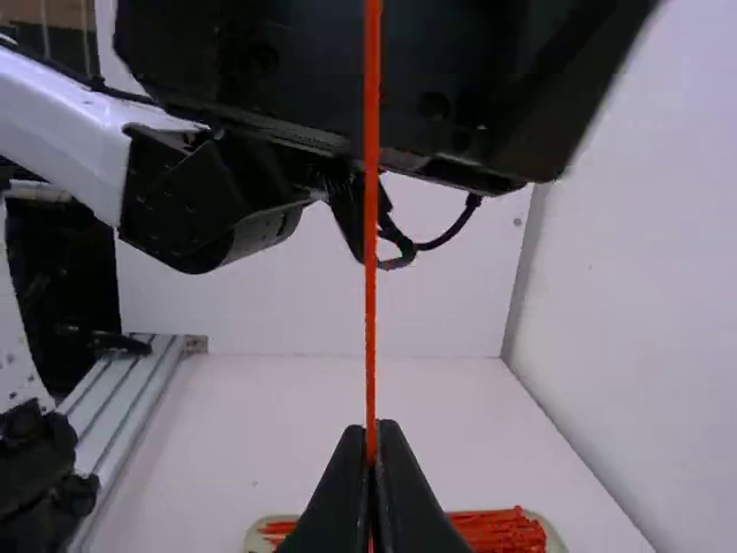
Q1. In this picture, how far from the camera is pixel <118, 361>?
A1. ~75.9 centimeters

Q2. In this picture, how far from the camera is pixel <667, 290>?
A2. ~59.3 centimeters

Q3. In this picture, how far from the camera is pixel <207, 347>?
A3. ~88.0 centimeters

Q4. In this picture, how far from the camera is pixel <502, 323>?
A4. ~96.2 centimeters

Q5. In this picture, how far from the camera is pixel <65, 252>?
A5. ~166.3 centimeters

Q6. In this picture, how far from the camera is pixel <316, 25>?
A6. ~10.1 centimeters

